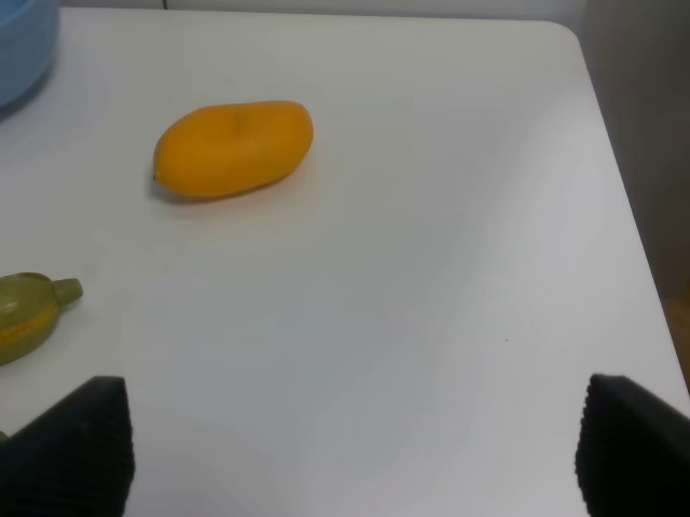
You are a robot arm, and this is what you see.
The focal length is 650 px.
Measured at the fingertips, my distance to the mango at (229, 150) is fifteen inches.
